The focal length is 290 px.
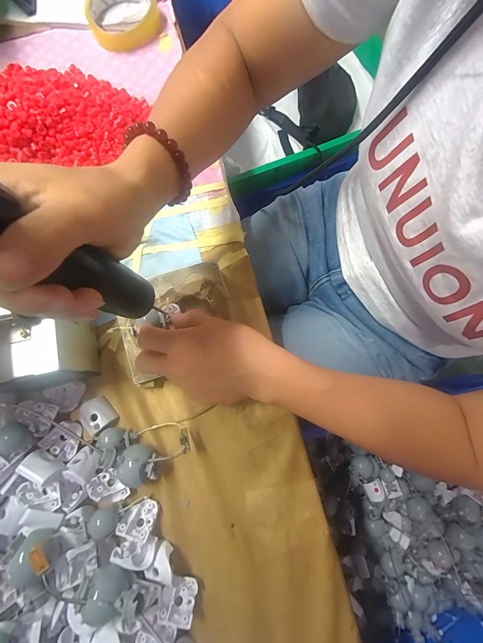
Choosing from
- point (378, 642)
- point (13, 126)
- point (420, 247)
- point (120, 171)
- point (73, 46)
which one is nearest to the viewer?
point (120, 171)

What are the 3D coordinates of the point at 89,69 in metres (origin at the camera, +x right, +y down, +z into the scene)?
(-0.205, -0.339, 0.386)

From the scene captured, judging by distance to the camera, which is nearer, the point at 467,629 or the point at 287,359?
the point at 287,359

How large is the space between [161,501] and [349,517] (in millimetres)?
370

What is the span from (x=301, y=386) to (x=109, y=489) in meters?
0.216

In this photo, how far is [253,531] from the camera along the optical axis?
28.0 cm

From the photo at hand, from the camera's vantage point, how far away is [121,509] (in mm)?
275

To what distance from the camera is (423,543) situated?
19.55 inches

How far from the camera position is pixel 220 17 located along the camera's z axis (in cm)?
23.7

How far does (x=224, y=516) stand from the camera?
0.282m

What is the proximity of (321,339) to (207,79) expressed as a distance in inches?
11.10

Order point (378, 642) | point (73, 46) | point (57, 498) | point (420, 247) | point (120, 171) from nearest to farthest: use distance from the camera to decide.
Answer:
point (120, 171) < point (420, 247) < point (57, 498) < point (73, 46) < point (378, 642)

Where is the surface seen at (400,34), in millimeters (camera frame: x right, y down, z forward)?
(90, -163, 163)

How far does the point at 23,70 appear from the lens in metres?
0.385

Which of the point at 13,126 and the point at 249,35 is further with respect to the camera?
the point at 13,126

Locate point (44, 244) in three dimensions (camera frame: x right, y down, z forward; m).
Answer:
(-0.076, -0.030, 0.110)

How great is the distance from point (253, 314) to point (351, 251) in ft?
0.452

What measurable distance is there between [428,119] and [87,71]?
0.440 meters

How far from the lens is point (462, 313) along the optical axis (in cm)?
19.2

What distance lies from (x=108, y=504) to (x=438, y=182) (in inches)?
14.76

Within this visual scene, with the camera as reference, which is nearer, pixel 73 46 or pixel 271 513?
pixel 271 513

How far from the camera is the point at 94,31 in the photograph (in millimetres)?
389

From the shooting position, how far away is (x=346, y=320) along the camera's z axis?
37.7 cm
